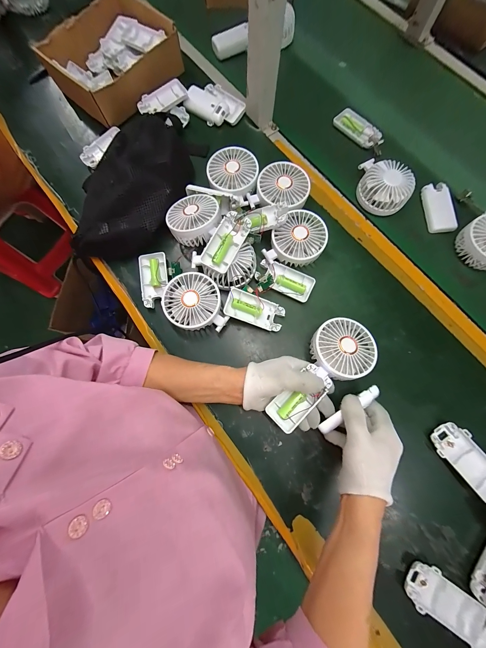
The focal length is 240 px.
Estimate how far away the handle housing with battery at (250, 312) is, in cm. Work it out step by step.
Edges: (224, 305), (281, 325)
Actual span ≈ 9.7 cm
Span in pixels = sqrt((281 - 224)^2 + (325 - 305)^2) = 60 px
Distance = focal length * actual span / span in pixels = 240 * 9.7 / 60 = 38.8 cm
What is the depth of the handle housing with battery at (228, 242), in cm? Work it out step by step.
Edges: (242, 215), (210, 269)
Actual span ≈ 9.5 cm
Span in pixels = sqrt((242 - 210)^2 + (269 - 215)^2) = 63 px
Distance = focal length * actual span / span in pixels = 240 * 9.5 / 63 = 36.2 cm
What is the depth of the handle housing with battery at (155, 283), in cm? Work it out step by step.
Edges: (148, 254), (152, 308)
Actual span ≈ 9.3 cm
Span in pixels = sqrt((152 - 148)^2 + (308 - 254)^2) = 54 px
Distance = focal length * actual span / span in pixels = 240 * 9.3 / 54 = 41.3 cm
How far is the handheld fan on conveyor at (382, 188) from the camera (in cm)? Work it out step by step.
Edges: (356, 187), (415, 187)
Actual span ≈ 10.5 cm
Span in pixels = 415 - 356 = 59 px
Distance = focal length * actual span / span in pixels = 240 * 10.5 / 59 = 42.7 cm
